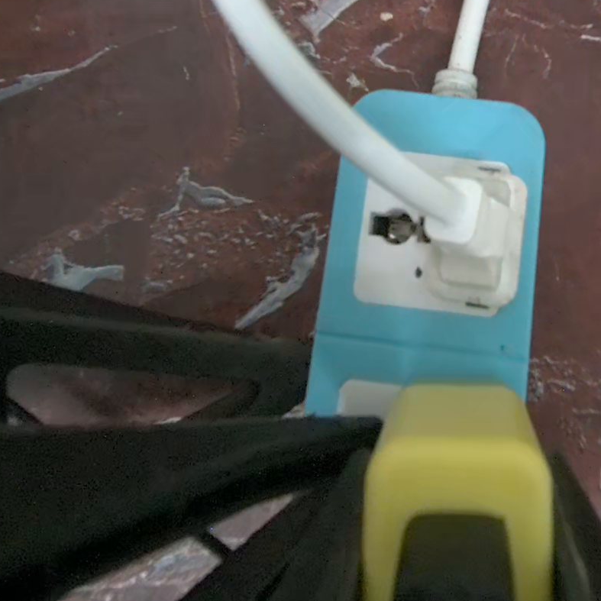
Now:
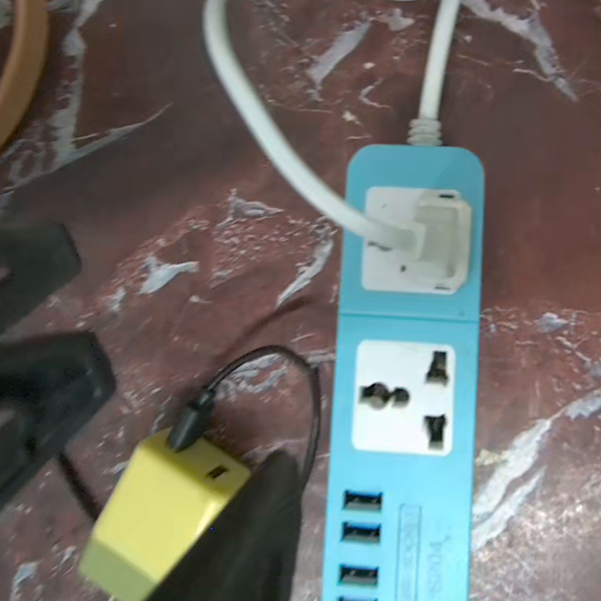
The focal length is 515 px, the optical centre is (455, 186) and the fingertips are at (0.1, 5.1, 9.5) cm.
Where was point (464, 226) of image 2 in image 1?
[516, 215]
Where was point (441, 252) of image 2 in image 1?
[491, 238]
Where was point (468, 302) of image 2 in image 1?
[513, 331]
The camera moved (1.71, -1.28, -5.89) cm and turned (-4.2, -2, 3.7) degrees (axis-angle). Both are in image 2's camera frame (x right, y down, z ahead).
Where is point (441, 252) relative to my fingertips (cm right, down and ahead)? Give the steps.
Same point in image 1: (491, 238)
Lens distortion: small
Without the rotation = (491, 238) rotated by (4.2, 2, -3.7) degrees = (511, 197)
Parallax in x = 511 − 441 = 70 px
Pixels from centre = 511 − 455 = 56 px
Depth = (focal length × move right − pixels from centre × move ahead) ÷ parallax = (515 × 1.71 − 56 × (-5.89)) ÷ 70 = (880.65 − (-329.84)) ÷ 70 = 1210.49 ÷ 70 = 17.3 cm
Right of the camera = (x − centre x) × depth ÷ focal length = (441 − 455) × 17.3 ÷ 515 = -0.5 cm
Down from the camera = (y − centre y) × depth ÷ focal length = (252 − 186) × 17.3 ÷ 515 = 2.2 cm
Offset = (right, down, depth) − fingertips = (-0.5, 2.2, 17.3) − (0.1, 5.1, 9.5) = (-0.6, -2.9, 7.8) cm
Is that point where the fingertips would close? no
